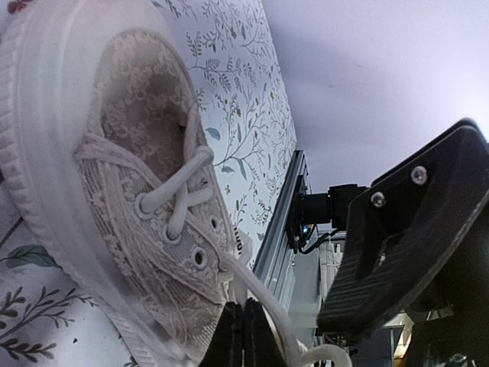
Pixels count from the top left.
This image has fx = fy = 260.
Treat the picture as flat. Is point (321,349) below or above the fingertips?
Below.
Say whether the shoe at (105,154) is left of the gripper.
Yes.
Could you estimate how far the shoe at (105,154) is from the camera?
Roughly 0.069 m.
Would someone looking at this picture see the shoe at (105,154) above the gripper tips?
Yes.
